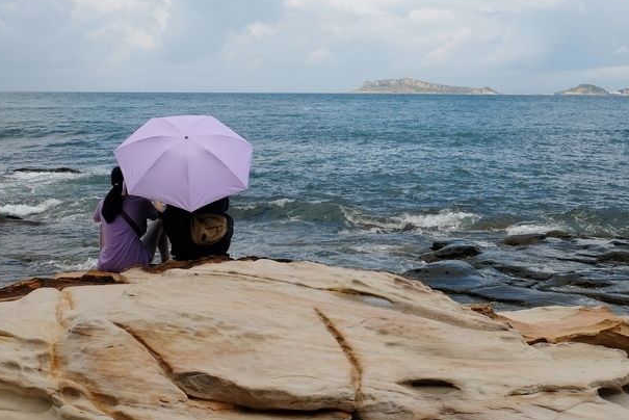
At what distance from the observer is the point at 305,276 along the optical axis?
25.8 feet

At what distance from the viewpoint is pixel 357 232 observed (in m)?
21.3

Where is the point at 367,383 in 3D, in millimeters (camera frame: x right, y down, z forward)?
(403, 1290, 5337)

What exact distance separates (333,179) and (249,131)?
107 feet

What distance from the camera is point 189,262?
8.10m

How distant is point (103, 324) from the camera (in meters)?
5.53

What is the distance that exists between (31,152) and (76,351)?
4246 cm

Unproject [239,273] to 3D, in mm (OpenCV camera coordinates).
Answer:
(-769, 665, 7571)

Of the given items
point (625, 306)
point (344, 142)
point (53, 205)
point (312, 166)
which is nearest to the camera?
point (625, 306)

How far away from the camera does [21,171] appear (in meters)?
35.0

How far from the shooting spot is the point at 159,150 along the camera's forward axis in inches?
298

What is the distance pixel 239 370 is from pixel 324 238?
15266 mm

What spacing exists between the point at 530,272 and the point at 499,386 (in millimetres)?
10510

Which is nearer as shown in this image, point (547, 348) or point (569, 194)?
point (547, 348)

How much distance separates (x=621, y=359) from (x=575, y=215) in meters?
16.8

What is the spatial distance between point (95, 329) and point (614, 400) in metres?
4.12

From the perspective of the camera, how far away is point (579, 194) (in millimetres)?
26414

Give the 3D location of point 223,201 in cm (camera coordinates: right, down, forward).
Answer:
(-103, -11, 822)

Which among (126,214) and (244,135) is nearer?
(126,214)

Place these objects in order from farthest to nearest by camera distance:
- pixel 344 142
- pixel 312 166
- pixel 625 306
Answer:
pixel 344 142, pixel 312 166, pixel 625 306

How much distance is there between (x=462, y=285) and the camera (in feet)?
47.7

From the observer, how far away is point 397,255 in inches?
703

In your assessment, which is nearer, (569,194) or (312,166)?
(569,194)
